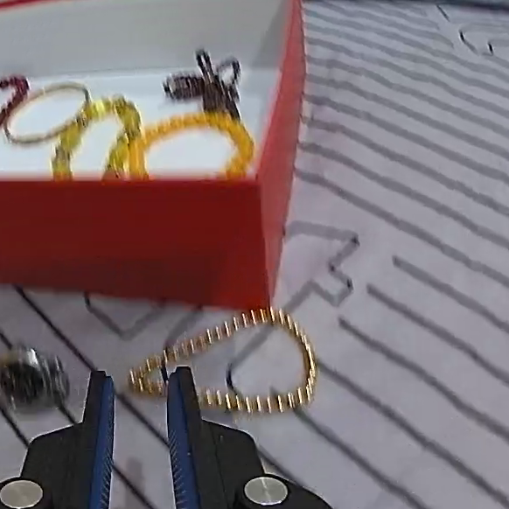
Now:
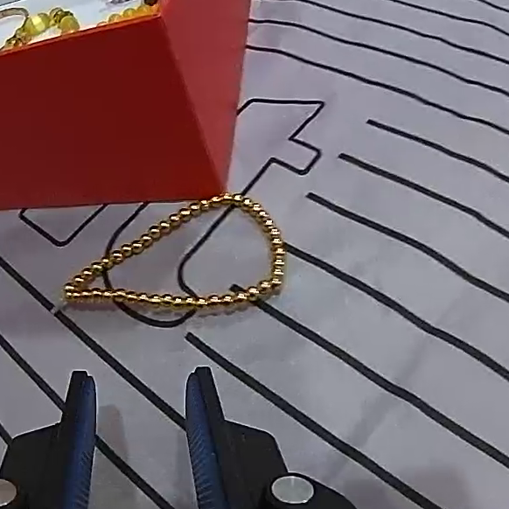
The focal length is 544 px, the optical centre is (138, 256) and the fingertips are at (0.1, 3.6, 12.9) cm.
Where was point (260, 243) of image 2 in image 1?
[297, 358]
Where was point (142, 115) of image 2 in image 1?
[219, 244]
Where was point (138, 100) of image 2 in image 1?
[220, 232]
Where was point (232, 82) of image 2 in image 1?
[281, 207]
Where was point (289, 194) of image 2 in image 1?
[323, 319]
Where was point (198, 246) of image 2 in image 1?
[245, 354]
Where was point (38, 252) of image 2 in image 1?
[102, 339]
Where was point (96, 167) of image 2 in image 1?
[160, 272]
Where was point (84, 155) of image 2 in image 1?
[158, 264]
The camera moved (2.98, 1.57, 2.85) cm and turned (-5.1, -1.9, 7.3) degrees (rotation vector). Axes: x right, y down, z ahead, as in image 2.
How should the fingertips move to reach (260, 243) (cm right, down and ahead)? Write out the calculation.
In image 1: (297, 358)
Lens distortion: too large to triangulate
Depth ≈ 15.4 cm
Right of the camera = (x - centre x) × depth / focal length = (260 - 138) × 15.4 / 544 = 3.5 cm
Down from the camera = (y - centre y) × depth / focal length = (243 - 256) × 15.4 / 544 = -0.4 cm
From the fingertips = (right, down, depth) - fingertips = (3.5, -0.4, 15.4) - (0.1, 3.6, 12.9) = (3.4, -4.0, 2.5) cm
Would the fingertips close on that exact spot? no
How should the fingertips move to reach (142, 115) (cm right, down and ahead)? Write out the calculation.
In image 1: (219, 244)
Lens distortion: small
Without the rotation = (219, 244) rotated by (5.1, 1.9, -7.3) degrees = (233, 184)
Parallax in x = 233 - 142 = 91 px
Pixels from centre = 233 - 138 = 95 px
Depth = (focal length × move right - pixels from centre × move ahead) / parallax = (544 × 2.98 - 95 × 2.85) / 91 = (1621.12 - 270.75) / 91 = 1350.37 / 91 = 14.8 cm
Right of the camera = (x - centre x) × depth / focal length = (142 - 138) × 14.8 / 544 = 0.1 cm
Down from the camera = (y - centre y) × depth / focal length = (115 - 256) × 14.8 / 544 = -3.8 cm
From the fingertips = (right, down, depth) - fingertips = (0.1, -3.8, 14.8) - (0.1, 3.6, 12.9) = (0.0, -7.4, 1.9) cm
Would the fingertips close on that exact spot? no
